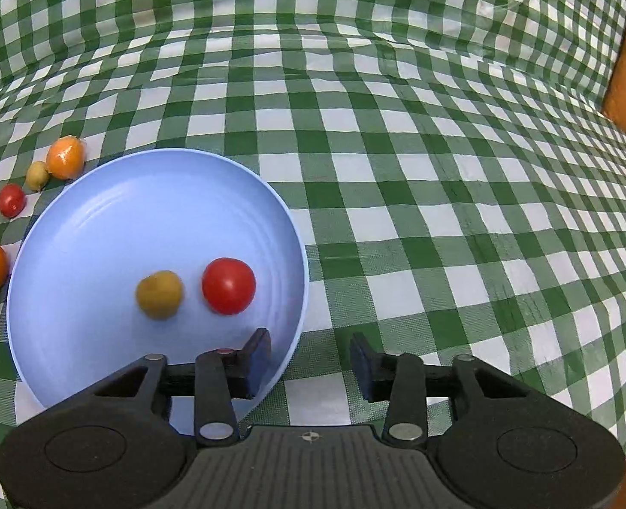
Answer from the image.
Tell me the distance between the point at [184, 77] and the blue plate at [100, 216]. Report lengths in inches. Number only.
8.5
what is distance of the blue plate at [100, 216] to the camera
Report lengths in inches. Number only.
6.8
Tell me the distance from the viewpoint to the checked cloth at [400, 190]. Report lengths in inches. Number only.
10.1
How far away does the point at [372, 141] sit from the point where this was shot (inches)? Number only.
11.0
